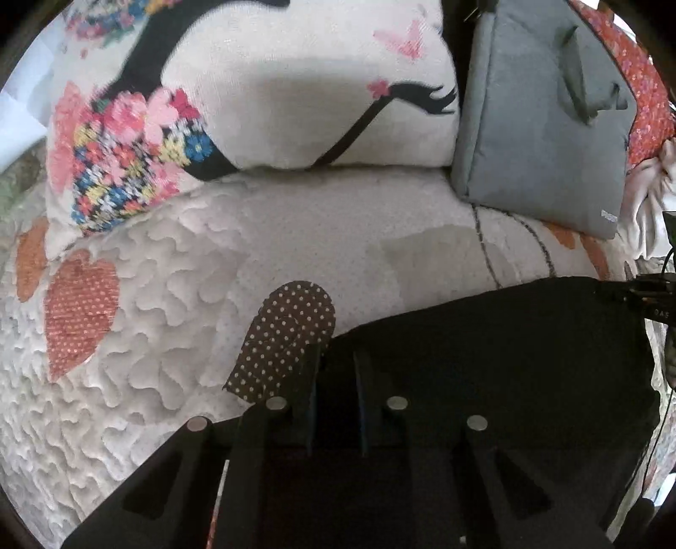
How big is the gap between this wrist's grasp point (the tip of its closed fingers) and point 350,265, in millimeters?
53

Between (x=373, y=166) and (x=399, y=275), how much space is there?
0.322 feet

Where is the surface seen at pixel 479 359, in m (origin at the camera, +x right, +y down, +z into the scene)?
(0.080, 0.042, 0.126)

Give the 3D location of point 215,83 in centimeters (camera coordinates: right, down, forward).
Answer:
(-6.4, -10.6, 9.5)

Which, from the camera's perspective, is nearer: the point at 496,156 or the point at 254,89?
the point at 254,89

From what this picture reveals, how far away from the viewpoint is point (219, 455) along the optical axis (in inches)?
2.44

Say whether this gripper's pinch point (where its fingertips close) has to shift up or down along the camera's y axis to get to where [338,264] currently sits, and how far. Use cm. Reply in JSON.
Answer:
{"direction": "up", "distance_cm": 4.7}

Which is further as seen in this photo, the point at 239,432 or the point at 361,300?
the point at 361,300

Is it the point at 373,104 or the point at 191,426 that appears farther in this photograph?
the point at 373,104

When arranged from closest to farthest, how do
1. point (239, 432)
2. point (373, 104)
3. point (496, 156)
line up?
1. point (239, 432)
2. point (373, 104)
3. point (496, 156)

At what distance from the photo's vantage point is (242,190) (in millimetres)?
164

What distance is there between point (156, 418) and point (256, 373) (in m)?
0.066

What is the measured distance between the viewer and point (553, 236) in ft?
0.682

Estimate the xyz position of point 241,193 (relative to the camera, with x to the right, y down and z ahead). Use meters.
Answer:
(-0.066, -0.063, 0.163)

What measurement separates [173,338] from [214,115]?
0.125 m

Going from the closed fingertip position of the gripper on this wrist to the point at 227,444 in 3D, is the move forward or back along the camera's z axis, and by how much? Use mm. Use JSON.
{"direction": "back", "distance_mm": 66}

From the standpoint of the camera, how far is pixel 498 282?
0.553 feet

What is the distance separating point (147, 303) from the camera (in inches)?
4.87

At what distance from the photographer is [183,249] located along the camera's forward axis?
5.54 inches

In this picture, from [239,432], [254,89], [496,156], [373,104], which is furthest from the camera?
[496,156]

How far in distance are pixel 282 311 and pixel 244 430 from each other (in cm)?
8.0

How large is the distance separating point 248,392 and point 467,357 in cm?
11.8

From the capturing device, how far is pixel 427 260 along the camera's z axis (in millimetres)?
167

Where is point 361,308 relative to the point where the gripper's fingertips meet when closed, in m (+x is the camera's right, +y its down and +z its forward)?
(0.014, -0.021, 0.016)

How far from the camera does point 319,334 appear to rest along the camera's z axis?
0.447ft

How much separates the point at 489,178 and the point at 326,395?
8.08 inches

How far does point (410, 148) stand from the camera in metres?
0.166
